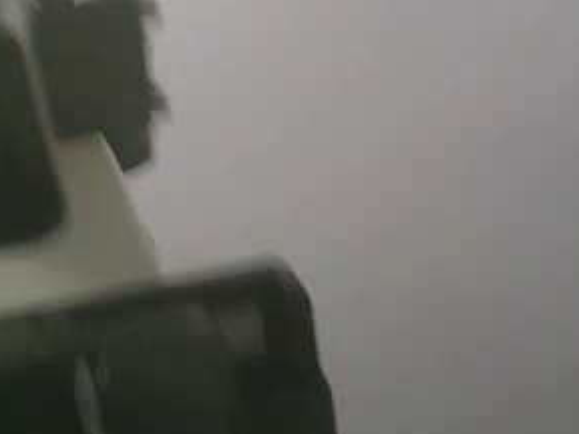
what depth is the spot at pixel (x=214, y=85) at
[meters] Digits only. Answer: 0.58
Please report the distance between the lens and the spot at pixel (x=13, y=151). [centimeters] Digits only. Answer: 13
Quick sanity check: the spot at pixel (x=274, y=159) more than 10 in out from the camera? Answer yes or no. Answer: yes
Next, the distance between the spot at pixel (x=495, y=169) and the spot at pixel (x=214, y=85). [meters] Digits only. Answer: 0.20
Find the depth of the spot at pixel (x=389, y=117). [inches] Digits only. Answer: 23
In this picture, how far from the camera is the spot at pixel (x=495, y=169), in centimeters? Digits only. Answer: 59
